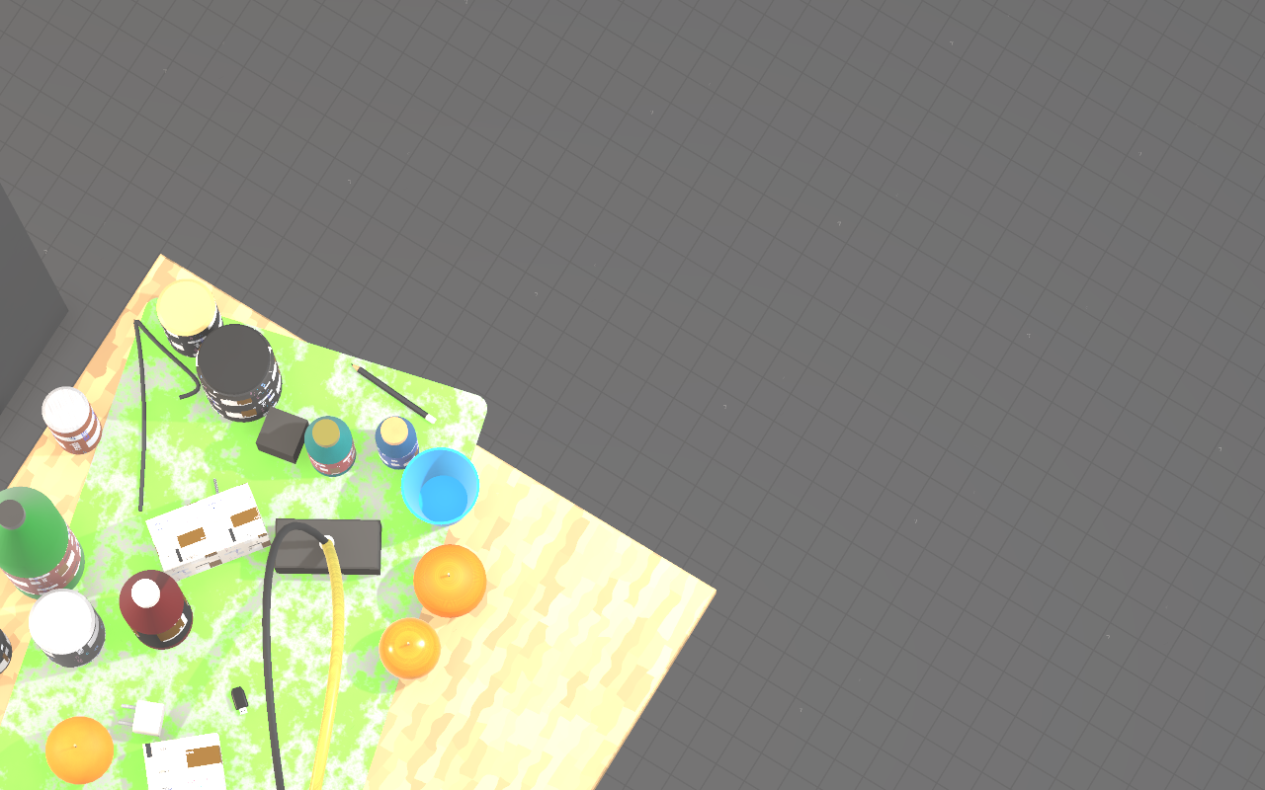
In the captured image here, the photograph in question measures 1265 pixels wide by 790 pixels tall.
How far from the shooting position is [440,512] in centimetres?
506.0

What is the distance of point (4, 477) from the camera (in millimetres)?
6030

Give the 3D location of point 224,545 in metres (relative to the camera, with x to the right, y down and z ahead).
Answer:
(-0.455, 0.168, 4.973)

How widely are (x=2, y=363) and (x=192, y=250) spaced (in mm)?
341

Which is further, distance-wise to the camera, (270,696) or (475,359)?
(475,359)

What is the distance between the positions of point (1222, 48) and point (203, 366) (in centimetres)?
182.9

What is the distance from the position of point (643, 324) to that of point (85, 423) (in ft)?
4.238

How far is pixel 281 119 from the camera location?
6.134 metres

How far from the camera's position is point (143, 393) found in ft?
16.685

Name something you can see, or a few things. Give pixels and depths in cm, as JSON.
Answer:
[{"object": "pencil", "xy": [394, 394], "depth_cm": 508.4}, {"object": "cup", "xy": [440, 486], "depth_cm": 506.6}]

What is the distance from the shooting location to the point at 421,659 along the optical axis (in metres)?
4.970

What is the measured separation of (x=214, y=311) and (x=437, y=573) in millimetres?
385

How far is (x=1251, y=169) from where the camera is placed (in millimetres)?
6126

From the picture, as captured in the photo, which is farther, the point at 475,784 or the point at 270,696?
the point at 475,784

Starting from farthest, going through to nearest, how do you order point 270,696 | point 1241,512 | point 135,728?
point 1241,512, point 135,728, point 270,696

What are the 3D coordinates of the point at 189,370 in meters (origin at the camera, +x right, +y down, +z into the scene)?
(-0.507, -0.028, 5.091)

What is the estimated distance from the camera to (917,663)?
19.631 feet

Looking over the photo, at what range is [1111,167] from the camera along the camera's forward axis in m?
6.126
